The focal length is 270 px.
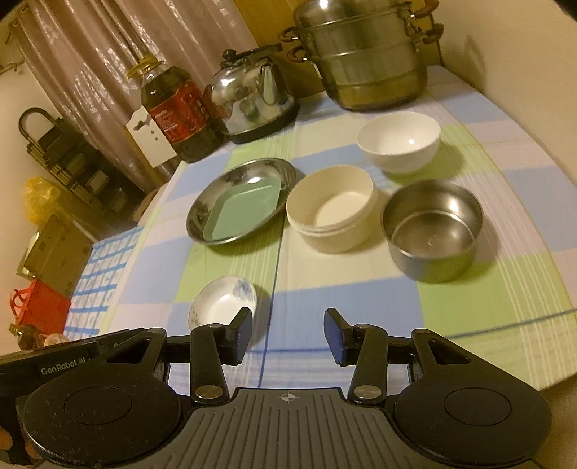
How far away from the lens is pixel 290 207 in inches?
13.71

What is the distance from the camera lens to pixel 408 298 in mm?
256

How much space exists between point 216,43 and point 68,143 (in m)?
1.558

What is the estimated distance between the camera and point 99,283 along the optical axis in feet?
3.836

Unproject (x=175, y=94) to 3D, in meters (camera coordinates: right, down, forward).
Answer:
(-0.295, -0.409, 0.582)

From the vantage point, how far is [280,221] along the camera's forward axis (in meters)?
0.418

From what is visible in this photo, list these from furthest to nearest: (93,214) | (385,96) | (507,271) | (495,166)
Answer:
(93,214), (385,96), (495,166), (507,271)

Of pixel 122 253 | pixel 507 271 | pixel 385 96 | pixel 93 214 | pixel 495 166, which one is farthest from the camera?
pixel 93 214

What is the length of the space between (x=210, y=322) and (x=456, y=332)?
298 millimetres

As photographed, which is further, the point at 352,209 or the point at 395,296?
the point at 352,209

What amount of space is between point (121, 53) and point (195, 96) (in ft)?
4.450

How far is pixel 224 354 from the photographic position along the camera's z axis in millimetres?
93

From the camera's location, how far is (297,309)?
30.9 cm

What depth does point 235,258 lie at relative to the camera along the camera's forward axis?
1.347 feet

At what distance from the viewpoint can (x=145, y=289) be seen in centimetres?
45.9

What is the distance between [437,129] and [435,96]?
0.275m

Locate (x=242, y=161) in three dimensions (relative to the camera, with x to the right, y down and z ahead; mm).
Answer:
(-106, -211, 613)

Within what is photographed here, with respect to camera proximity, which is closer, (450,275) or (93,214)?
(450,275)

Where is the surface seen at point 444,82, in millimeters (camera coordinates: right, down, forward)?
(396, -419, 495)

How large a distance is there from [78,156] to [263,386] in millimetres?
2495

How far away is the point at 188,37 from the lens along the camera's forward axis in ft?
3.897

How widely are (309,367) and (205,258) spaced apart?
26.3cm

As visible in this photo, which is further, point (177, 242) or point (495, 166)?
point (177, 242)
